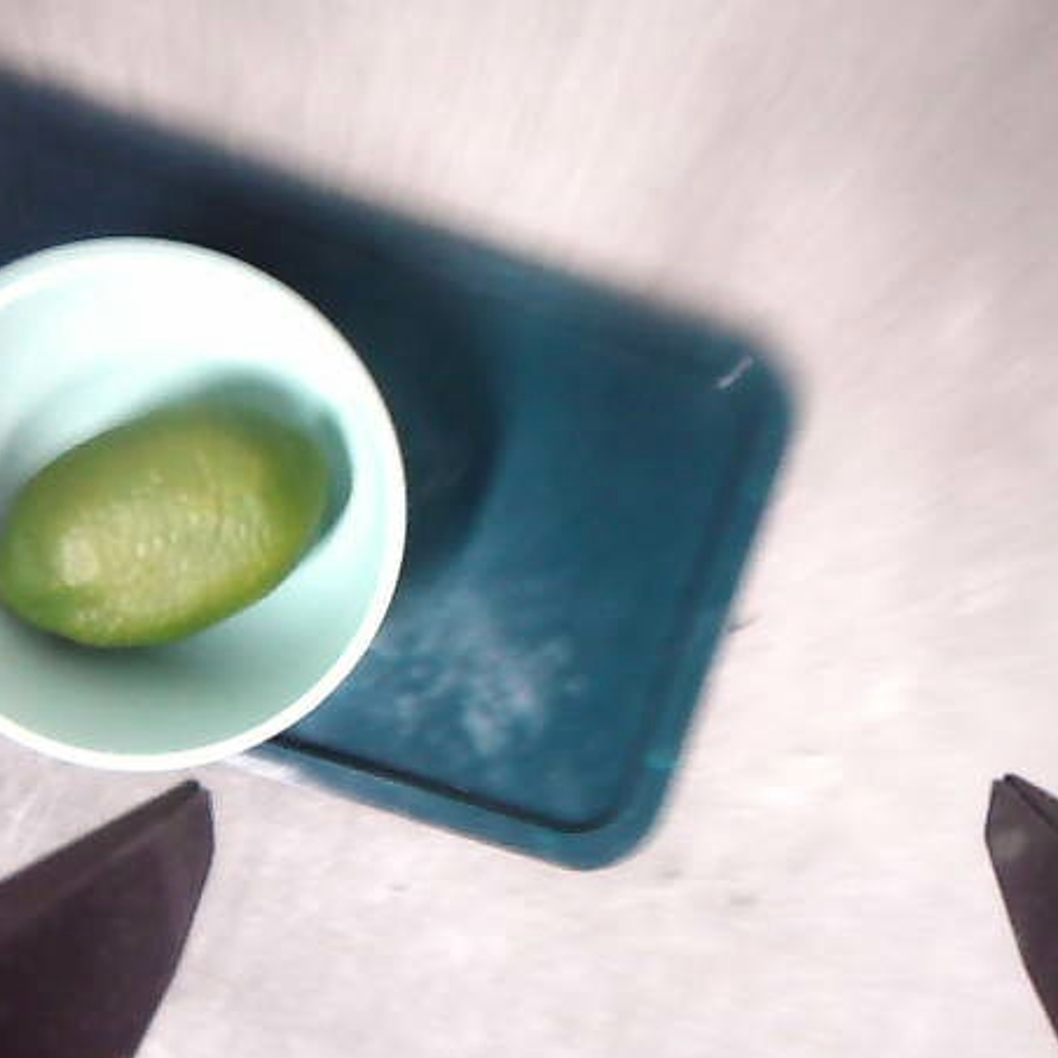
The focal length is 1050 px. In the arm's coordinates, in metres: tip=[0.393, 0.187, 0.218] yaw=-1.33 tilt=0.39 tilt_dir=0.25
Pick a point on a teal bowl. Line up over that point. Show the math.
Teal bowl: pixel (90, 333)
Going straight down, the gripper lands at: (601, 669)
Offset right in the image ≈ -0.124 m
Offset up in the image ≈ 0.084 m
Image right, in the arm's axes = (cos(yaw), sin(yaw)) = (cos(-1.33), sin(-1.33)) = (0.238, -0.971)
Image up, in the arm's axes = (-sin(yaw), cos(yaw)) = (0.971, 0.238)
Move = offset right × image right + offset up × image up = -0.124 × (0.238, -0.971) + 0.084 × (0.971, 0.238) = (0.052, 0.140) m
Target = tip + move = (0.393, 0.187) + (0.052, 0.140) = (0.445, 0.327) m
Distance to move = √(0.052² + 0.140²) = 0.149 m
Lined up before moving (within 0.02 m)? 0.149 ≥ 0.02, so no
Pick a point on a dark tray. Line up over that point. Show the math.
Dark tray: pixel (593, 438)
Going straight down, the gripper lands at: (601, 669)
Offset right in the image ≈ -0.003 m
Offset up in the image ≈ 0.067 m
Image right, in the arm's axes = (cos(yaw), sin(yaw)) = (cos(-1.33), sin(-1.33)) = (0.238, -0.971)
Image up, in the arm's axes = (-sin(yaw), cos(yaw)) = (0.971, 0.238)
Move = offset right × image right + offset up × image up = -0.003 × (0.238, -0.971) + 0.067 × (0.971, 0.238) = (0.064, 0.019) m
Target = tip + move = (0.393, 0.187) + (0.064, 0.019) = (0.457, 0.206) m
Distance to move = √(0.064² + 0.019²) = 0.067 m
Lined up before moving (within 0.02 m)? 0.067 ≥ 0.02, so no
